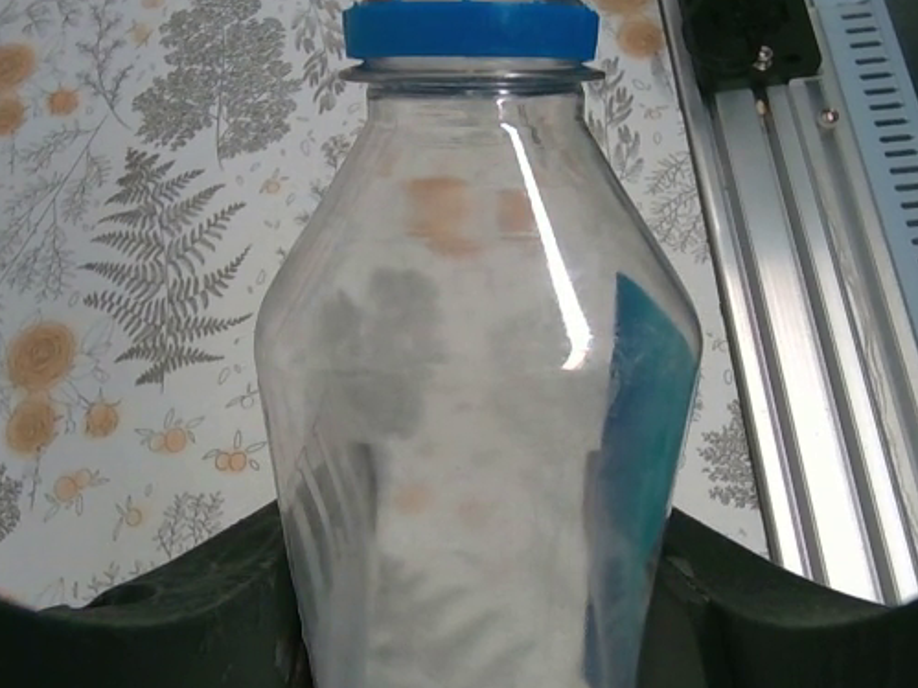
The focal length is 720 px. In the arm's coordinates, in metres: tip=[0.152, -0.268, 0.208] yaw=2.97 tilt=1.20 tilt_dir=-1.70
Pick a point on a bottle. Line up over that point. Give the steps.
Bottle: at (481, 482)
Where the gripper would land: (479, 462)
Gap right in the picture ≈ 0.008 m
Gap up in the picture ≈ -0.018 m
Picture right, in the arm's axes = (cos(yaw), sin(yaw)) = (cos(2.97), sin(2.97)) = (-0.985, 0.171)
Picture up, in the arm's axes = (-sin(yaw), cos(yaw)) = (-0.171, -0.985)
Move = gap right · picture right + gap up · picture up = 0.008 · (-0.985, 0.171) + (-0.018) · (-0.171, -0.985) = (-0.005, 0.019) m
New position = tip + move = (0.152, -0.268) + (-0.005, 0.019) = (0.147, -0.249) m
Distance to move = √((-0.005)² + 0.019²) = 0.01965 m
Lined up before the move (within 0.02 m)? 0.01965 < 0.02, so yes
